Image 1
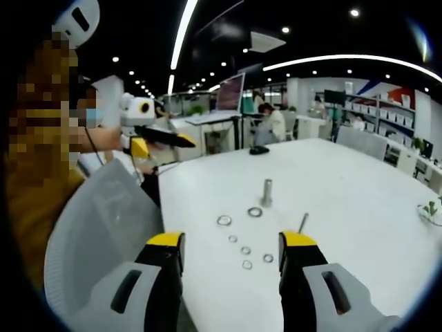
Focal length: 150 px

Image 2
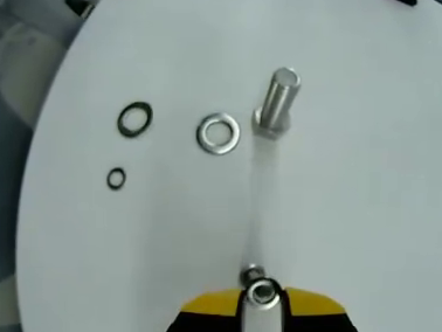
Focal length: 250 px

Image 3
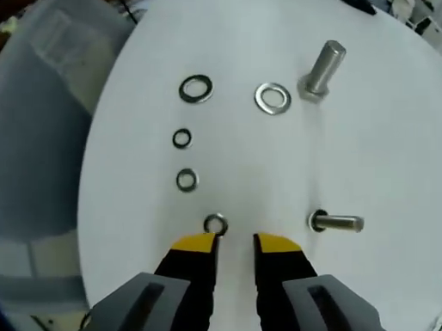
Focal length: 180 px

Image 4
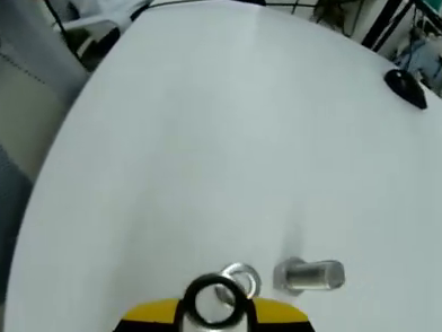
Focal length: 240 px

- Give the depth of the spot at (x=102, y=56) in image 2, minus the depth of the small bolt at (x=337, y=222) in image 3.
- 14.2 cm
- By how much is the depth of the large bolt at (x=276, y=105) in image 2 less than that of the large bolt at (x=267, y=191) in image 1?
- 16.1 cm
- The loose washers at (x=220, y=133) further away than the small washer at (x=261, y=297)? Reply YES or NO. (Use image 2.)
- YES
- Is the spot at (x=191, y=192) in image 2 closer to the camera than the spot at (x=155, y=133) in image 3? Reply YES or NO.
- NO
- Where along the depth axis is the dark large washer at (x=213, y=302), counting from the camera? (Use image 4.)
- ~16.0 cm
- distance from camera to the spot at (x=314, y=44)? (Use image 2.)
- ~23.6 cm
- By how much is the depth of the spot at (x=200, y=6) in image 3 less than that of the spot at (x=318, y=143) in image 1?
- 67.7 cm
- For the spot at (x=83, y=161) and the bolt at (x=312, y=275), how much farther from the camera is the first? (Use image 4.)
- ~6.4 cm
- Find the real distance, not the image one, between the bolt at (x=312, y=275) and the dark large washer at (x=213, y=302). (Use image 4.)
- ~7.8 cm
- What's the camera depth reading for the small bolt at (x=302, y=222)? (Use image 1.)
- ~22.5 cm
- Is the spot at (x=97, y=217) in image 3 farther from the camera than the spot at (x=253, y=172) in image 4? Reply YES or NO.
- NO
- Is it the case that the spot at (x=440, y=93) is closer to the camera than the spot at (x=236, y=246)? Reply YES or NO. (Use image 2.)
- NO
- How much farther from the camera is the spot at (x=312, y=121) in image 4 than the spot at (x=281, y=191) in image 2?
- 6.0 cm
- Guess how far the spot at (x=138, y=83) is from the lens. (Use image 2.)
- ~22.2 cm
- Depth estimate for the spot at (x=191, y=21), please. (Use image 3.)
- ~19.9 cm
